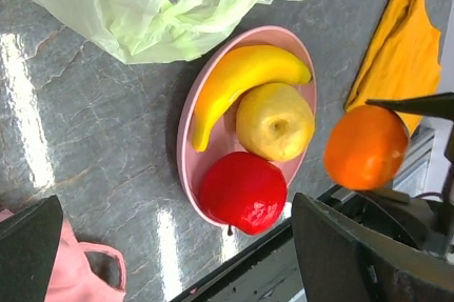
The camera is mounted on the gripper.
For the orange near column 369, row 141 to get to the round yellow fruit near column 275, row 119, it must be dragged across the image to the left.
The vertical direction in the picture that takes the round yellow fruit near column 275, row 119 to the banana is up.
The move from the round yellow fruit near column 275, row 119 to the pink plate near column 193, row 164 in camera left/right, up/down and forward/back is 0.07 m to the left, 0.04 m down and 0.02 m forward.
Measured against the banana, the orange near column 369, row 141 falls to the right in the image.
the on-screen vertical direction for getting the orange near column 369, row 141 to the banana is up
